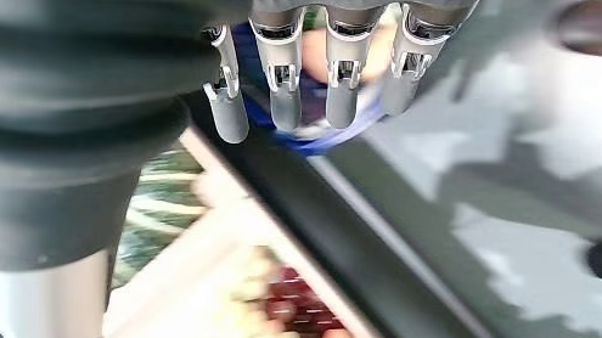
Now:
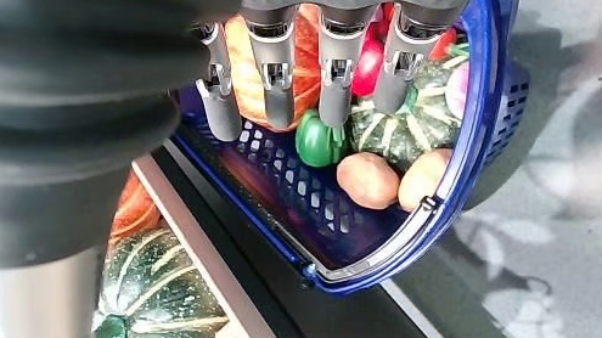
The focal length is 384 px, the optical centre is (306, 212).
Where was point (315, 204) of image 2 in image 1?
hidden
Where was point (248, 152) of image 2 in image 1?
hidden
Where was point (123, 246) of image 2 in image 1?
hidden
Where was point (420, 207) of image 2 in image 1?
hidden
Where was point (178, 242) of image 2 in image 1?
hidden
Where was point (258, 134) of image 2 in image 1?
hidden
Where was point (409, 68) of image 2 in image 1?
on the gripper
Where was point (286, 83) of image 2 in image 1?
on the gripper
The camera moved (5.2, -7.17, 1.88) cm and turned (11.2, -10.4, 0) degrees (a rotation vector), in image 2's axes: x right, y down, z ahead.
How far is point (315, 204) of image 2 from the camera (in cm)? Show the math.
Same point in image 1: hidden, so can't triangulate
Depth by eye ≈ 49.7 cm
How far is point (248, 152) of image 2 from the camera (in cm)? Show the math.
Same point in image 1: hidden, so can't triangulate
Depth by eye ≈ 55.9 cm
